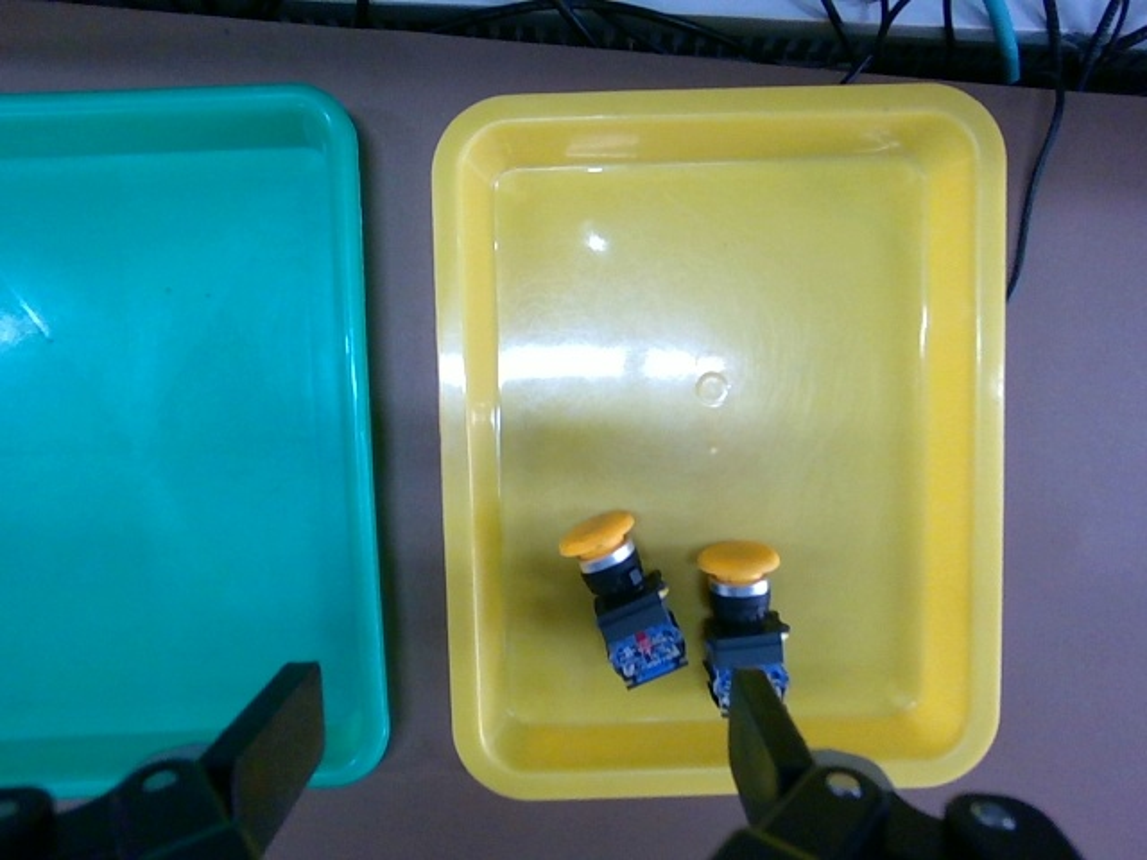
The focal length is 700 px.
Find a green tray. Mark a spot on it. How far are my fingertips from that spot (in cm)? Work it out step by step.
Where the fingertips would meet: pixel (532, 685), depth ≈ 16.4 cm
Green tray: pixel (108, 719), depth ≈ 35.5 cm
Ahead = object depth - fingertip depth = 35.5 - 16.4 = 19.1 cm
Right of the fingertips ≈ -23.2 cm
Down from the fingertips ≈ 8.9 cm
Total distance = √(ahead² + right² + down²) = √(19.1² + (-23.2)² + 8.9²) = 31.3 cm
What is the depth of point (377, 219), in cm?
34.3
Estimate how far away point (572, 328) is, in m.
0.346
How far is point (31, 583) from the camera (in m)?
0.351
